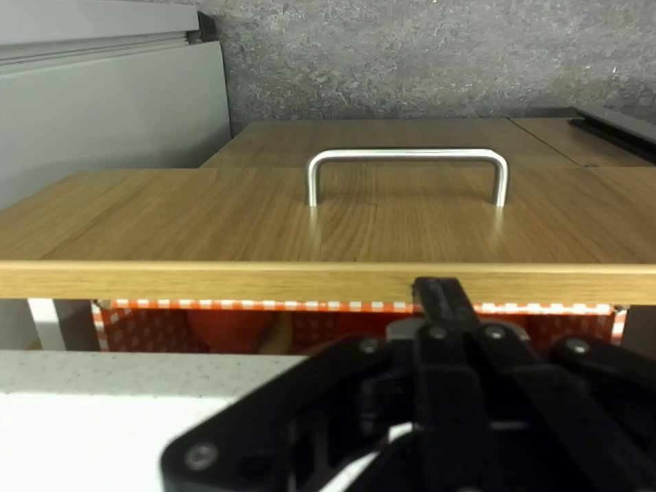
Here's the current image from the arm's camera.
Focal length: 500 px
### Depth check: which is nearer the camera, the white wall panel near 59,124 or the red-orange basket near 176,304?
the red-orange basket

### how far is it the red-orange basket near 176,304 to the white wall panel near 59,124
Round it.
0.32 m

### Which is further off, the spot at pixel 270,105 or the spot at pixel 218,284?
the spot at pixel 270,105

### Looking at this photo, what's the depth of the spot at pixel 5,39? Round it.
0.39 m

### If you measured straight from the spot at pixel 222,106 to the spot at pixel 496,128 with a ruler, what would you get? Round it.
0.50 m

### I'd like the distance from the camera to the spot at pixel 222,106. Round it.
0.95 m

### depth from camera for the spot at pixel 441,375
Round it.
0.10 m

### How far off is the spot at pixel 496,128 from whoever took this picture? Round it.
0.78 m

